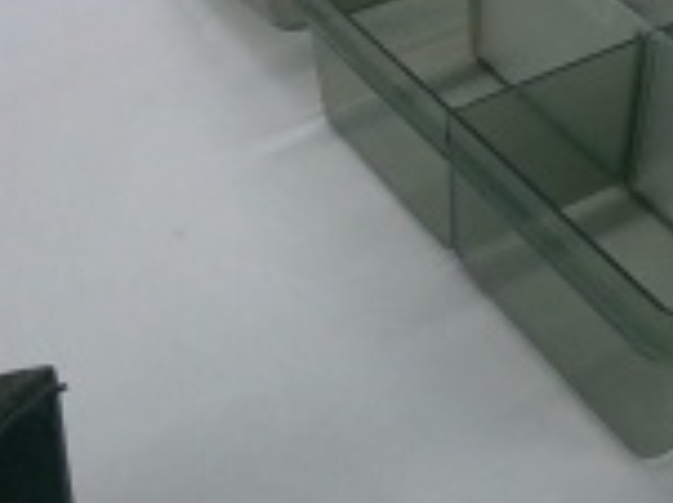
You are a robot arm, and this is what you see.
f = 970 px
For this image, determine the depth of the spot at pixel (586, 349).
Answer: 17.3 cm.
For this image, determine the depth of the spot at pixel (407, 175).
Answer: 21.5 cm.
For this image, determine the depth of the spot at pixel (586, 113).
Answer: 20.0 cm.
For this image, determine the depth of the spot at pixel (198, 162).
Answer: 24.7 cm.
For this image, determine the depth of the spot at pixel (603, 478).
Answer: 17.0 cm.
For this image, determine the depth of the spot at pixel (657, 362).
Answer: 14.4 cm.
